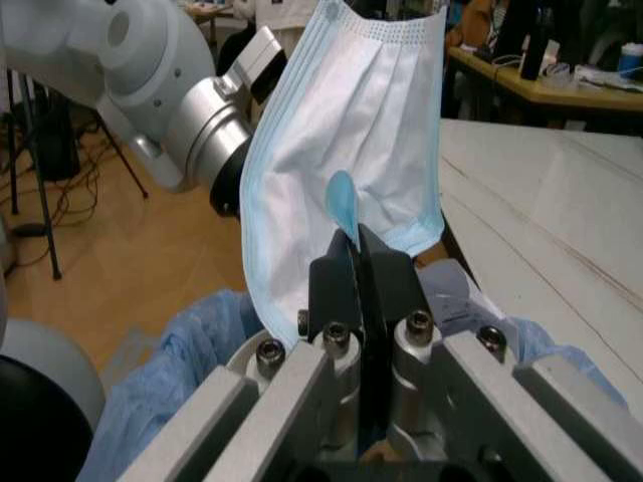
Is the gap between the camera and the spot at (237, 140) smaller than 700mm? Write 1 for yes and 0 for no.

1

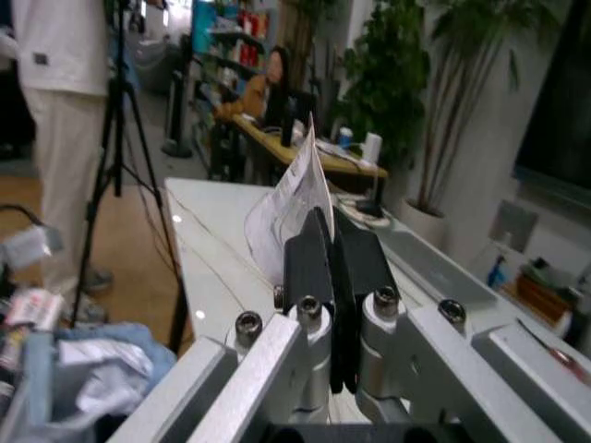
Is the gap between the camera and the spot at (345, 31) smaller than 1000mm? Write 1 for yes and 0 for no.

0

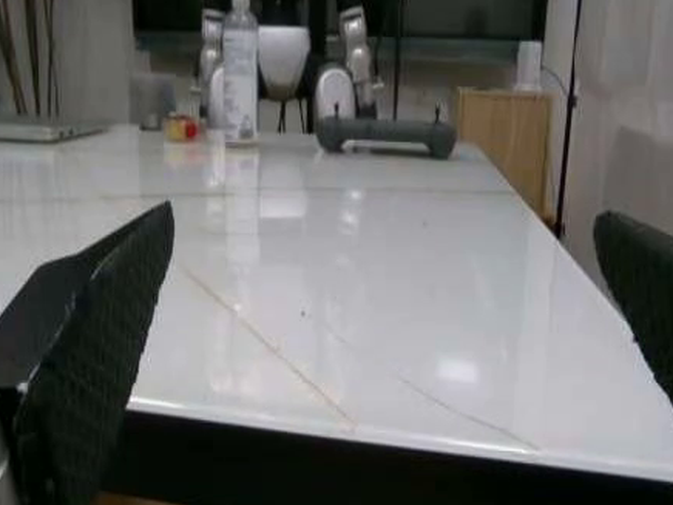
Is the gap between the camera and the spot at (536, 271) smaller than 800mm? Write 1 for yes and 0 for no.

1

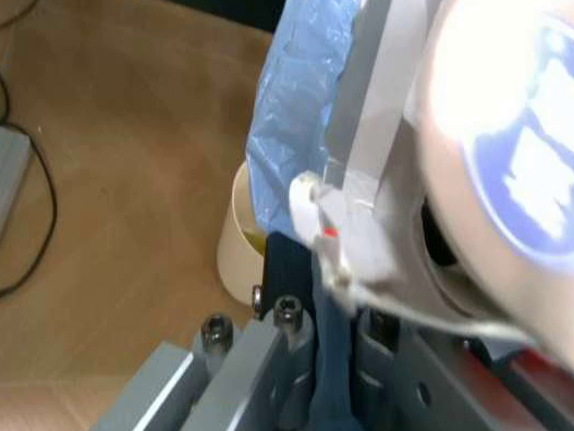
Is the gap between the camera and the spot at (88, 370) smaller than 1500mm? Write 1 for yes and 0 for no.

1

